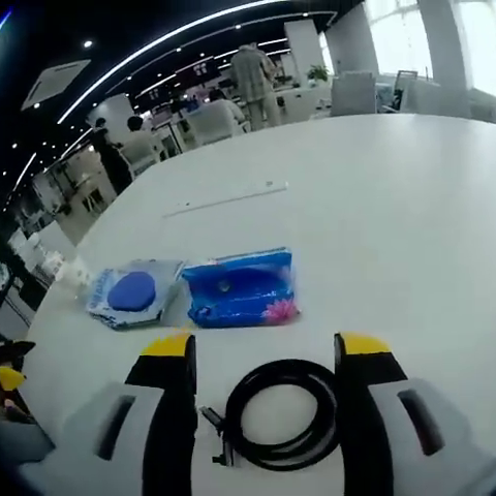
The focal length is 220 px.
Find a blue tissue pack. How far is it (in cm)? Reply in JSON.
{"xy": [240, 289], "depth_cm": 23.9}
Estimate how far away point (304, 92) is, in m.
2.23
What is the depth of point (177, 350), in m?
0.08
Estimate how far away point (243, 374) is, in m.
0.18
